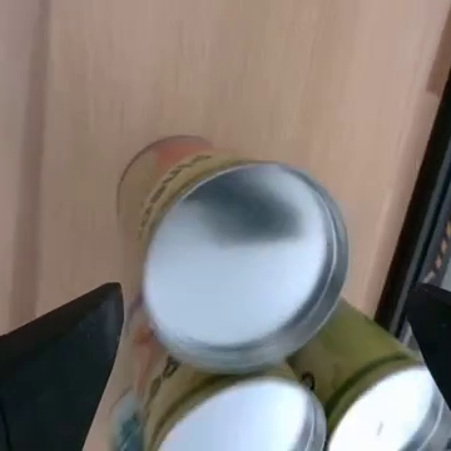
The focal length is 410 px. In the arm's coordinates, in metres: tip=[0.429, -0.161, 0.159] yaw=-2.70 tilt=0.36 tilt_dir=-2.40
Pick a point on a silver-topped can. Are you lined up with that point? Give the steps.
Silver-topped can: pixel (234, 226)
Spot straight below the gripper: (245, 271)
Offset right in the picture ~ -0.004 m
Offset up in the picture ~ 0.015 m
Picture right, in the arm's axes = (cos(yaw), sin(yaw)) = (cos(-2.70), sin(-2.70)) = (-0.904, -0.427)
Picture up, in the arm's axes = (-sin(yaw), cos(yaw)) = (0.427, -0.904)
Move = offset right * picture right + offset up * picture up = -0.004 * (-0.904, -0.427) + 0.015 * (0.427, -0.904) = (0.010, -0.012) m
Target = tip + move = (0.429, -0.161) + (0.010, -0.012) = (0.439, -0.173) m
Distance to move = sqrt(0.010**2 + (-0.012)**2) = 0.016 m
Lined up (within 0.02 m)? 0.016 < 0.02, so yes
